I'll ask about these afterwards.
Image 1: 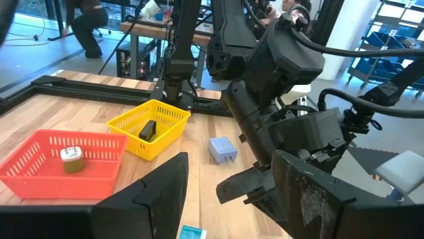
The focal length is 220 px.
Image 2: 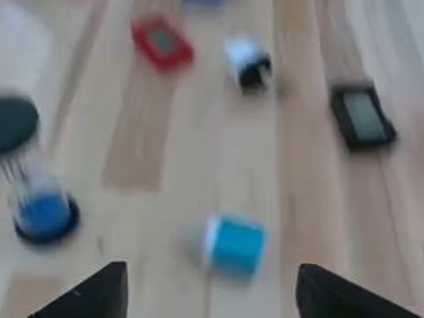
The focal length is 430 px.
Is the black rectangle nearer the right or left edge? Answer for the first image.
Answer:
Left.
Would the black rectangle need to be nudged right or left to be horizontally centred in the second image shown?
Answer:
Left.
